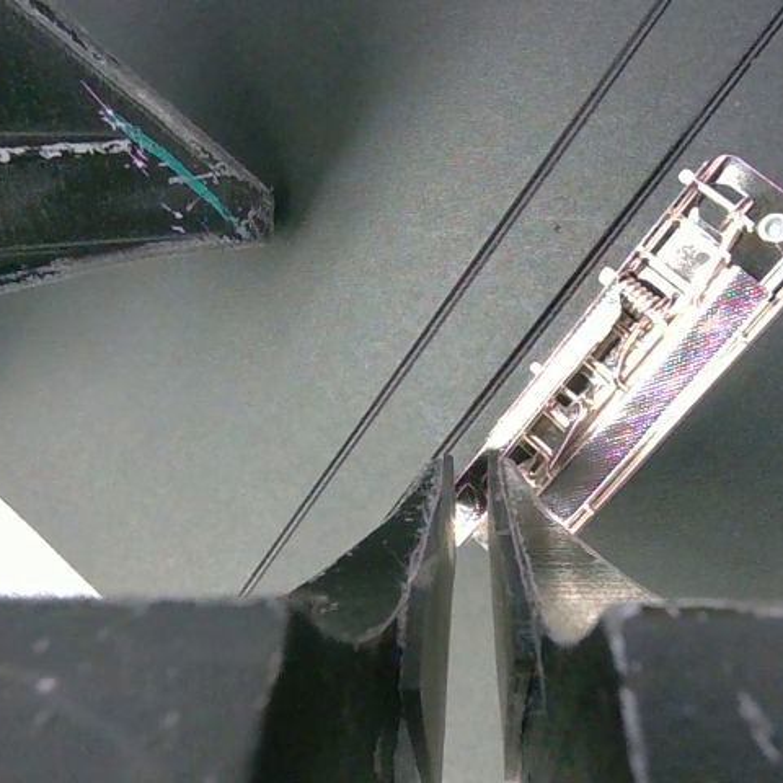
The off-center distance of the metal clip near (656, 351) from the gripper centerline is 38mm to the right.
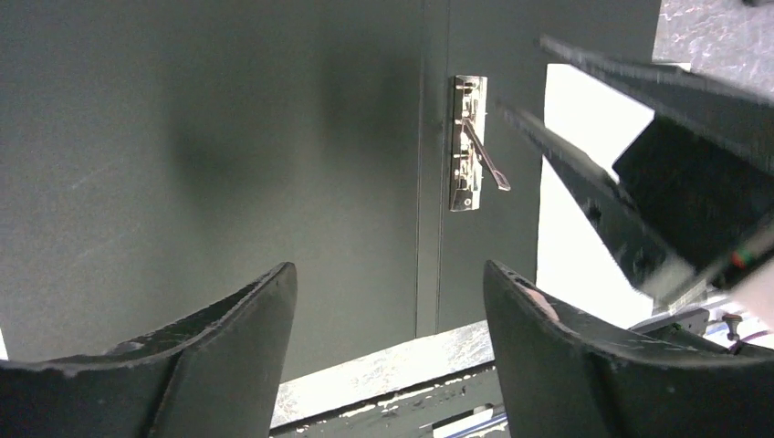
The off-center distance of the metal clip near (465, 155) from the gripper centerline is 58mm to the right.
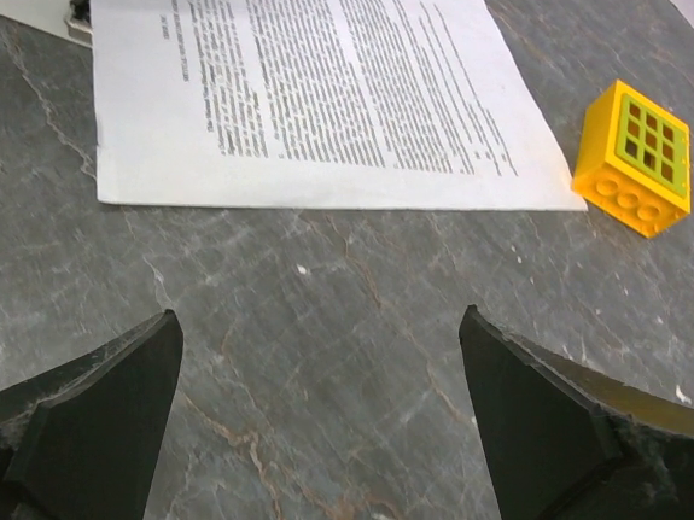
The off-center distance of the yellow toy brick near (634, 157) from the gripper centerline is 199mm to the right.
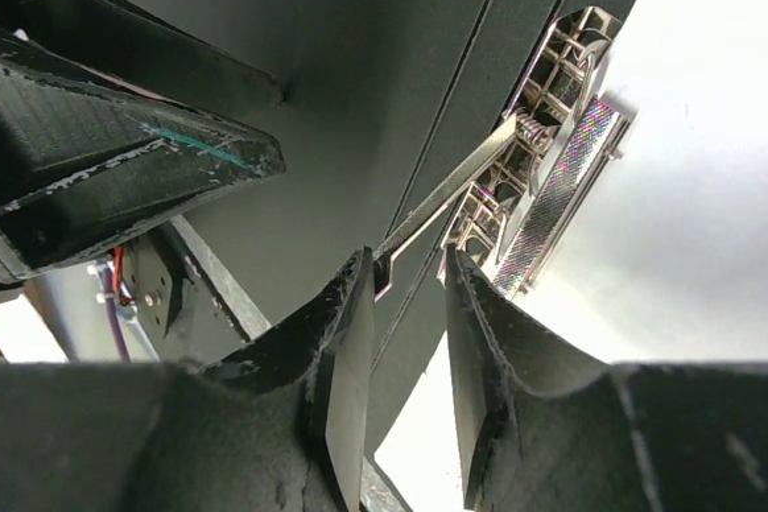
The off-center distance of the metal clip near (546, 156) from the gripper centerline is 36mm to the right.
